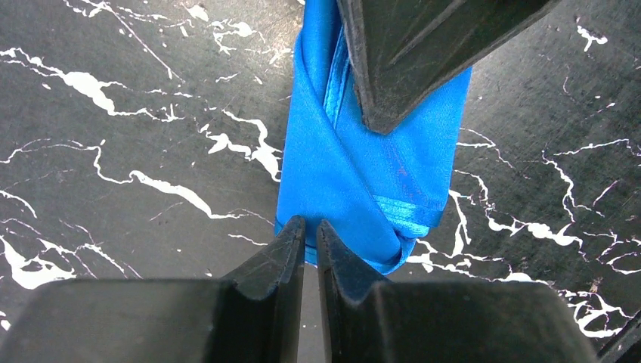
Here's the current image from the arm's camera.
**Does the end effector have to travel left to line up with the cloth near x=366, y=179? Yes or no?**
No.

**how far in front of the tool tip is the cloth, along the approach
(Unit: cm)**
2.0

